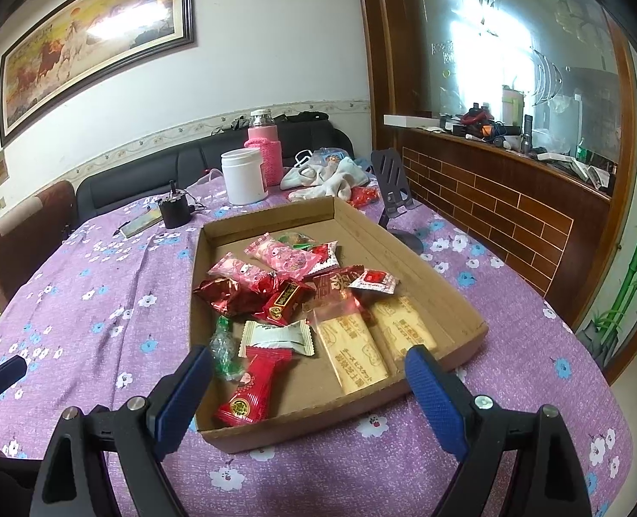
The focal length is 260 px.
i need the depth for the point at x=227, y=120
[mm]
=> About 1486mm
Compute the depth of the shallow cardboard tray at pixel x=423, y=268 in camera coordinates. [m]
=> About 0.231m
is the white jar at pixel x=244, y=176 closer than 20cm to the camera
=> No
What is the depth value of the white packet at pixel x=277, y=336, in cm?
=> About 19.3cm
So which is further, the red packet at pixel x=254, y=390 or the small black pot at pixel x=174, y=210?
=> The small black pot
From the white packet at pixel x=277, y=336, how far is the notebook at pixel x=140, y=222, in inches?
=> About 19.5in
